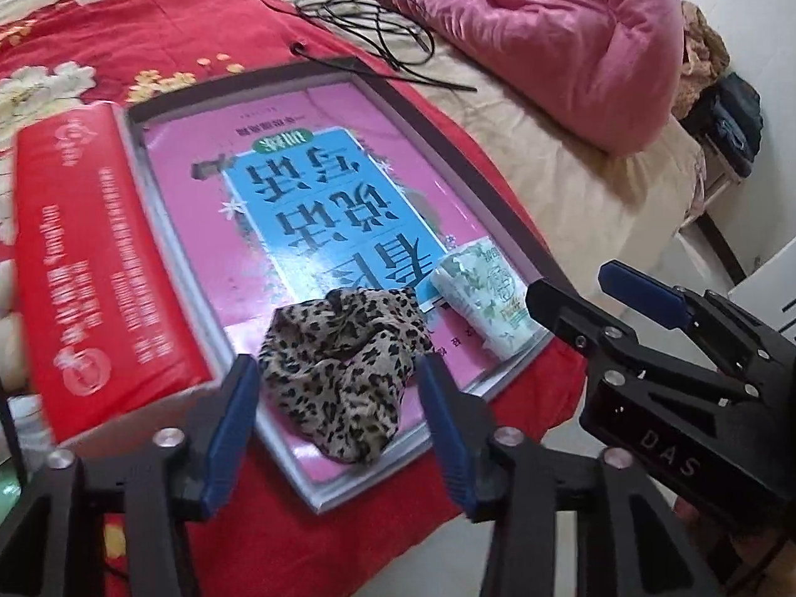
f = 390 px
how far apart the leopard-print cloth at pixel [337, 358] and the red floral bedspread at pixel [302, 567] 4.7 inches
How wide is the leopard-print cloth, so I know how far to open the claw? 3.2 inches
